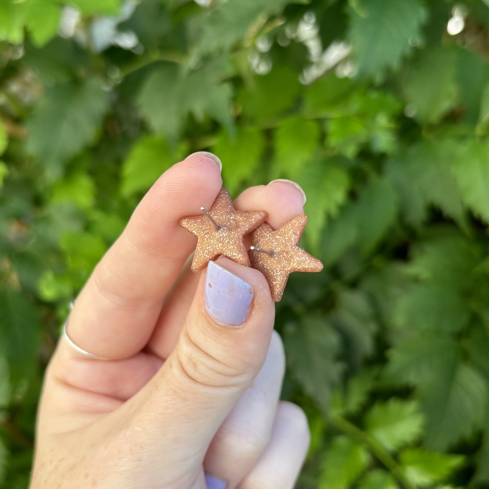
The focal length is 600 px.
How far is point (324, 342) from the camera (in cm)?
23.0
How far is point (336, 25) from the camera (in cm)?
22.0
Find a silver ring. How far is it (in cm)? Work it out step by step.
Pixel: (76, 346)
Endpoints: (63, 324), (94, 359)
Apparent size = √((94 − 63)² + (359 − 324)²) = 47 px
Physical size ≈ 1.4 cm
Distance from the camera = focal length × physical size / apparent size = 600 × 1.4 / 47 = 17.9 cm
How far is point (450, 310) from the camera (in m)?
0.22
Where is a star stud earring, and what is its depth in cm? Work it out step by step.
Pixel: (281, 253)
Endpoints: (275, 302), (285, 223)
Apparent size = √((285 − 275)² + (302 − 223)²) = 80 px
Physical size ≈ 1.8 cm
Distance from the camera = focal length × physical size / apparent size = 600 × 1.8 / 80 = 13.5 cm
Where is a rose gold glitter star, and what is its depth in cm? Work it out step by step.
Pixel: (225, 231)
Endpoints: (192, 262), (262, 210)
Apparent size = √((262 − 192)² + (262 − 210)²) = 87 px
Physical size ≈ 2.0 cm
Distance from the camera = focal length × physical size / apparent size = 600 × 2.0 / 87 = 13.8 cm
